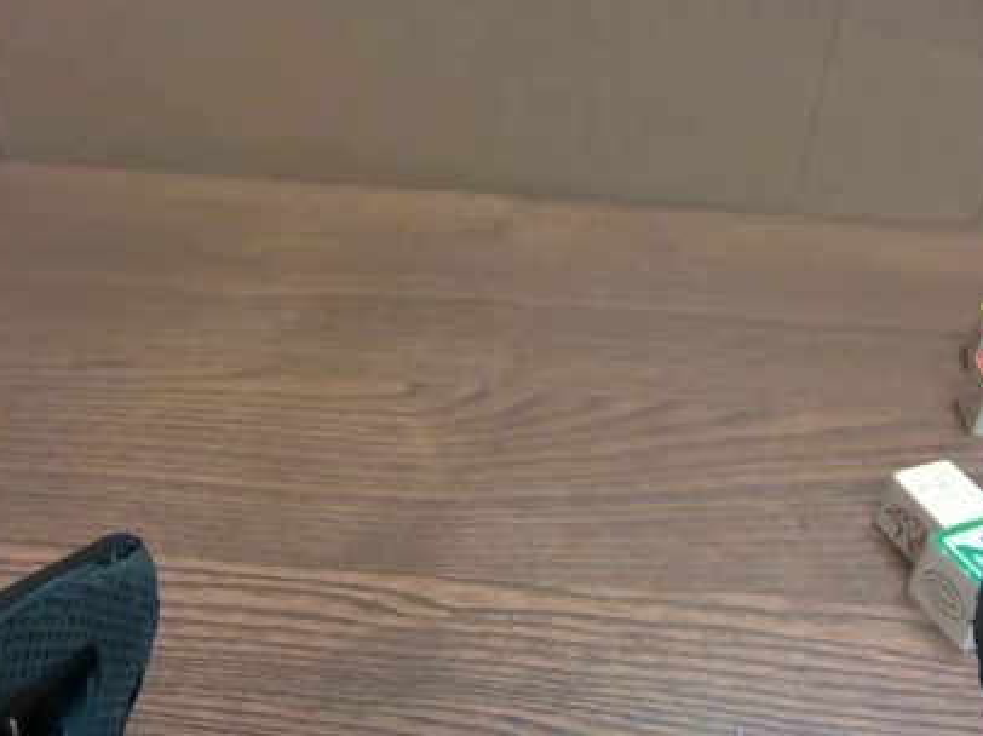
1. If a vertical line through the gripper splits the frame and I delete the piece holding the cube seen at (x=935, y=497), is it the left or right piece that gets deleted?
right
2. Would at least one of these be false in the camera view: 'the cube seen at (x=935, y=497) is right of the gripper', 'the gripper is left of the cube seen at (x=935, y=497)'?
no
